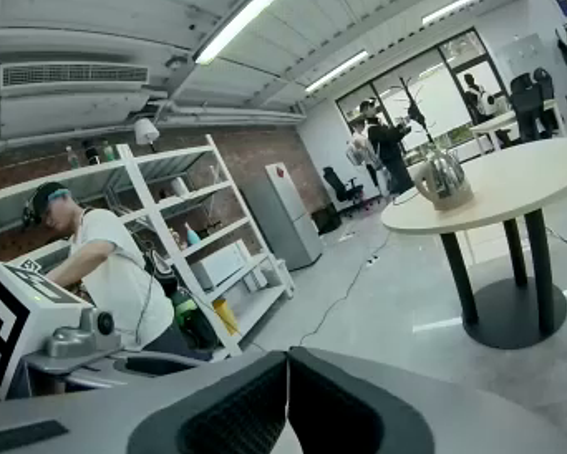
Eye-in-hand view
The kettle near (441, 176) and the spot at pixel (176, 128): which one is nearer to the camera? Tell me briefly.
The kettle near (441, 176), it seems.
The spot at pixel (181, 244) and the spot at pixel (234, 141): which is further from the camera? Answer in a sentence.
The spot at pixel (234, 141) is further.
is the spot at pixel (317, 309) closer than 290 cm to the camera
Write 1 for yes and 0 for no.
1
